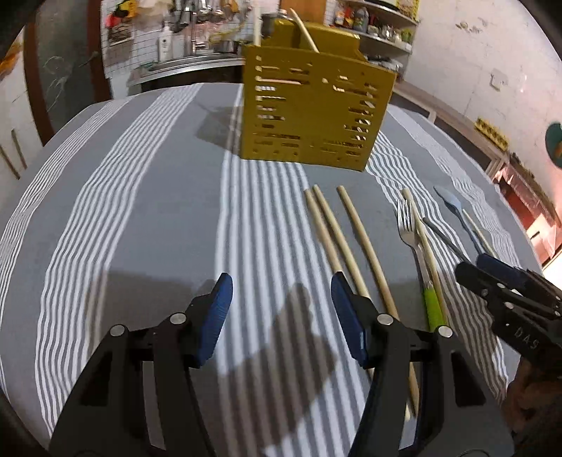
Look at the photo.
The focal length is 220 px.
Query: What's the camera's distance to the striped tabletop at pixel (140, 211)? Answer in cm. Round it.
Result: 17
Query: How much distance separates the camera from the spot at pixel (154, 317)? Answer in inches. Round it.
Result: 5
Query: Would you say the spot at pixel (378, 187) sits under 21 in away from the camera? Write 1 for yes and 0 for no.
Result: 1
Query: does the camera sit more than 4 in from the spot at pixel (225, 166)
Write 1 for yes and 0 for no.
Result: 1
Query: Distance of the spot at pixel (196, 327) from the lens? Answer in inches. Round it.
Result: 3
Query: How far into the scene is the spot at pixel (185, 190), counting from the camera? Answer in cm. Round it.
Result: 19
